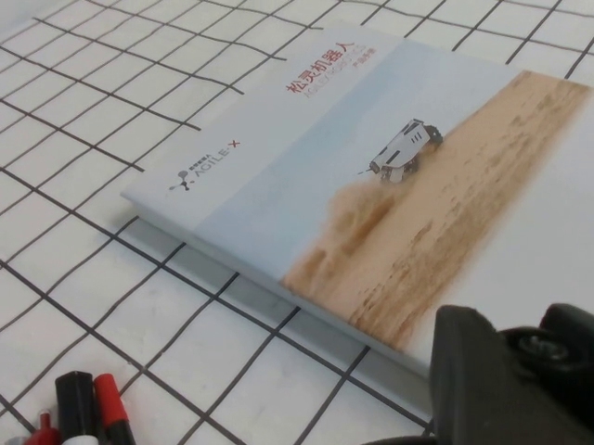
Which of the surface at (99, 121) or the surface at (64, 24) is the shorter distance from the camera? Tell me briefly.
The nearer one is the surface at (99, 121).
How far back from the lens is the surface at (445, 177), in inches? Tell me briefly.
It's about 11.5 inches away.
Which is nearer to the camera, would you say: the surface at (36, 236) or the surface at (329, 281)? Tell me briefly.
The surface at (329, 281) is nearer.
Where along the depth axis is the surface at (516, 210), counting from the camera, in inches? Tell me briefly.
That's 10.7 inches.
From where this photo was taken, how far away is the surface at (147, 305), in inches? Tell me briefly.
Approximately 11.0 inches.
